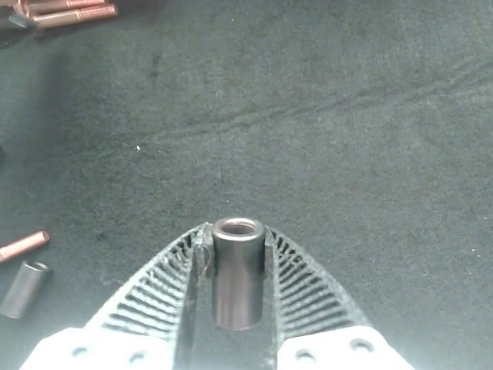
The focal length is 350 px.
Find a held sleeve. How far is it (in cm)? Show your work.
Position in the image: (237, 286)
Edges: (238, 218), (238, 330)
Apparent span = 330 - 218 = 112 px
Physical span ≈ 4.1 cm
Distance = focal length * physical span / apparent span = 350 * 4.1 / 112 = 12.8 cm
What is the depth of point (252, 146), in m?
0.23
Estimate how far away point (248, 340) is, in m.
0.21
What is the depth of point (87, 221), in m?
0.24
